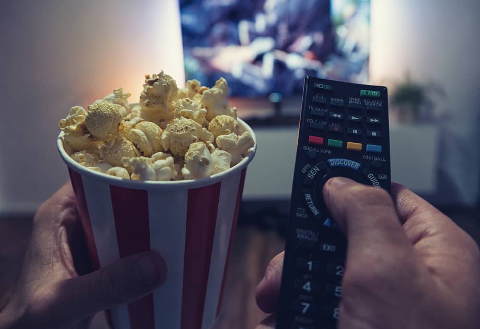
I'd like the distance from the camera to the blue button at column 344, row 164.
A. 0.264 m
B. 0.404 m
A

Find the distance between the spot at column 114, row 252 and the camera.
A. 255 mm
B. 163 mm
A

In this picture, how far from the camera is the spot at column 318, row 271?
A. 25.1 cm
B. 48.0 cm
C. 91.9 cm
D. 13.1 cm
A

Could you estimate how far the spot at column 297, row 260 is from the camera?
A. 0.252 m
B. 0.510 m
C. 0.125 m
A

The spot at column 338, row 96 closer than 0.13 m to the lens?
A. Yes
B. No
B

